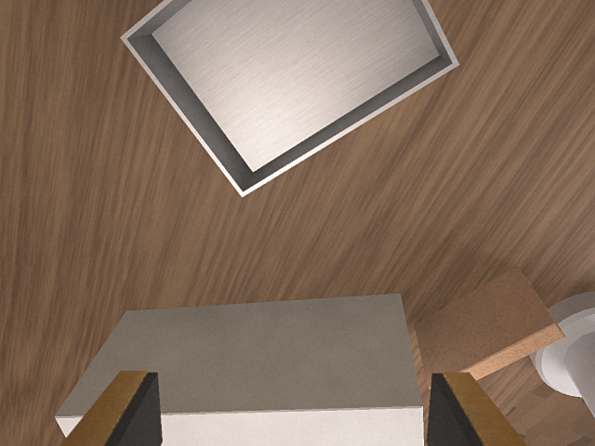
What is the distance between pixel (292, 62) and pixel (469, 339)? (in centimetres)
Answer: 22 cm
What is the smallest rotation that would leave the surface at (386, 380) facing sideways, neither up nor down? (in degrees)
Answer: 0 deg
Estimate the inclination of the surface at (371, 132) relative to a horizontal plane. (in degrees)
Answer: 0 deg
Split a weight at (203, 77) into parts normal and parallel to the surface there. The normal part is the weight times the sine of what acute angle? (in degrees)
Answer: 90 deg
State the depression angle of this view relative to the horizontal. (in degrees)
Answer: 63 deg
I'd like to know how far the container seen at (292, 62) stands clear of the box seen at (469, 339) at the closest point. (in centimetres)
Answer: 16 cm
